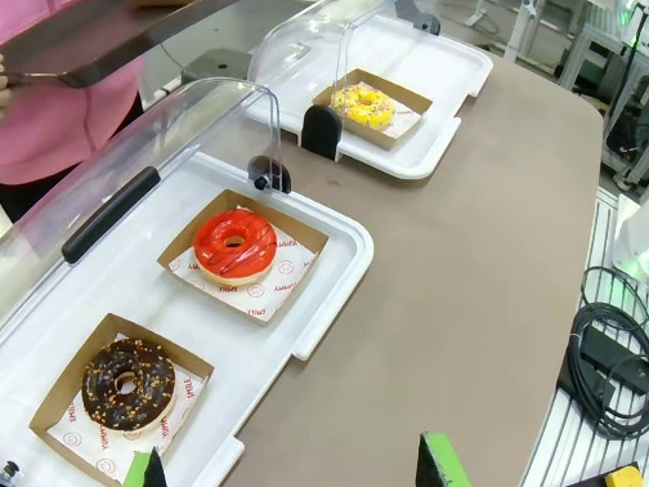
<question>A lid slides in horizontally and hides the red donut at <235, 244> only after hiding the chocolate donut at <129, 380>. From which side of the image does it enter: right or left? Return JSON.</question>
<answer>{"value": "left"}</answer>
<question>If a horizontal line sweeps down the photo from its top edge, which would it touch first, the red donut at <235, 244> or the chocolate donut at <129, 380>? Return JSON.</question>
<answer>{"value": "the red donut"}</answer>
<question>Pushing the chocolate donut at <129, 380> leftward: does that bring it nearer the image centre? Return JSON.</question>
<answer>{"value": "no"}</answer>
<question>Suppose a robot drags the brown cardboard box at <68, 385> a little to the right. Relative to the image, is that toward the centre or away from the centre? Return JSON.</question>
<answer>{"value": "toward the centre"}</answer>
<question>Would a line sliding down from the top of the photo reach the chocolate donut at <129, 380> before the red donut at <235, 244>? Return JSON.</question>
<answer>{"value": "no"}</answer>
